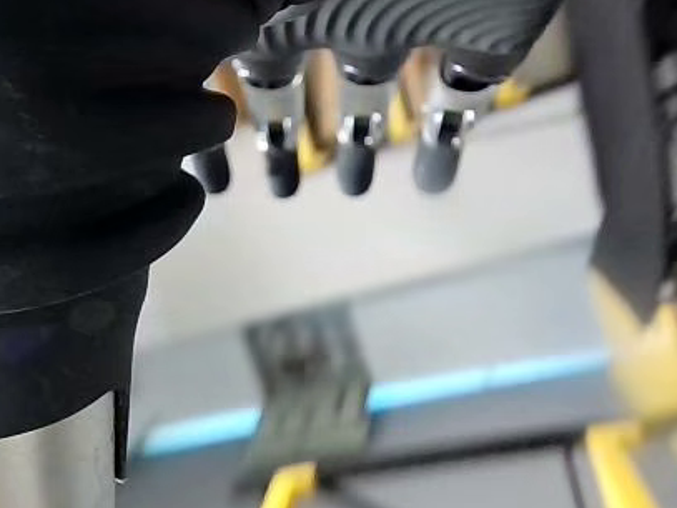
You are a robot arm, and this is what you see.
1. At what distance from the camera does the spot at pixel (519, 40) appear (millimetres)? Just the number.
96
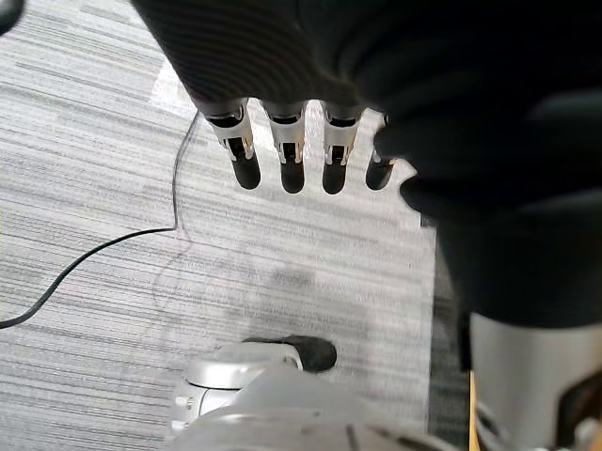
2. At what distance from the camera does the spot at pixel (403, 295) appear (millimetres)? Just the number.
614
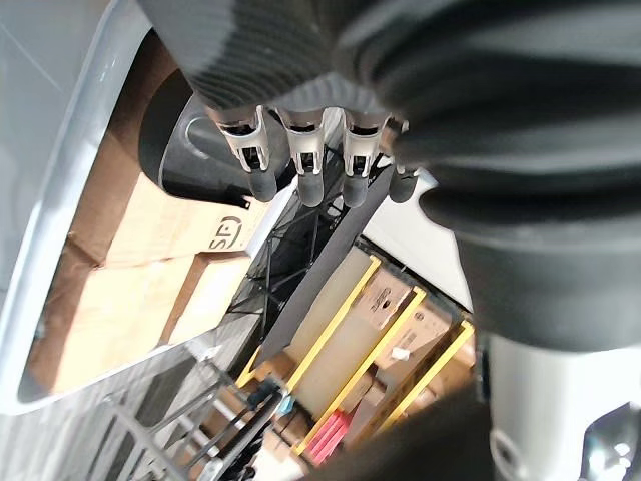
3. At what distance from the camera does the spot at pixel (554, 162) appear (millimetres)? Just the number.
46
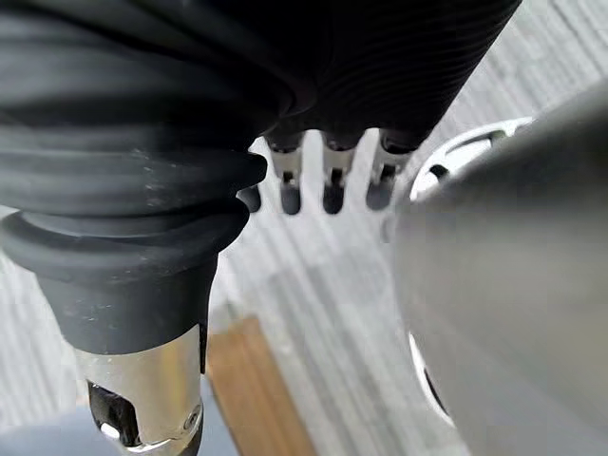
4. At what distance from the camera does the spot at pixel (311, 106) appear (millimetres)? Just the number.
82
